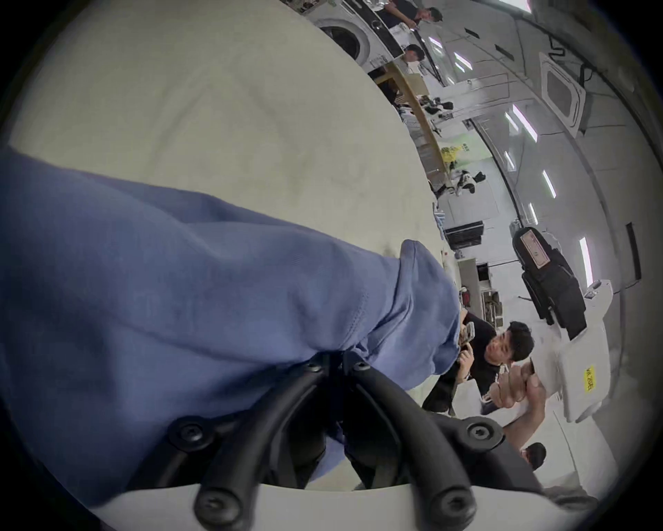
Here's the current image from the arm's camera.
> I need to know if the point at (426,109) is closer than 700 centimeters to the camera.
Yes.
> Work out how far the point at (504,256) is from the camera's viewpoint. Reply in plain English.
I'd say 408 centimeters.
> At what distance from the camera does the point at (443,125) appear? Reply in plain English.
460 centimeters or so.
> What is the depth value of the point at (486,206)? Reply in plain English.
Roughly 371 centimeters.
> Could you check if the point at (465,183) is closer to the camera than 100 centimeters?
No.
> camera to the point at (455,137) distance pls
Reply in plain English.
That's 380 centimeters.
